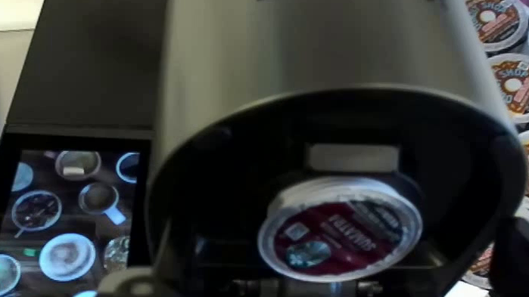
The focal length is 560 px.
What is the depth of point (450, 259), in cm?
20.5
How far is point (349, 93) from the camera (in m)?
0.138
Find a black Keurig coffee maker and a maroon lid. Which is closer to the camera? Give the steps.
Black Keurig coffee maker: pixel (325, 34), depth ≈ 14.8 cm
Maroon lid: pixel (340, 230), depth ≈ 17.3 cm
Compare the depths: 14.8 < 17.3
Closer to the camera: black Keurig coffee maker
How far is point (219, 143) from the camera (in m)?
0.150
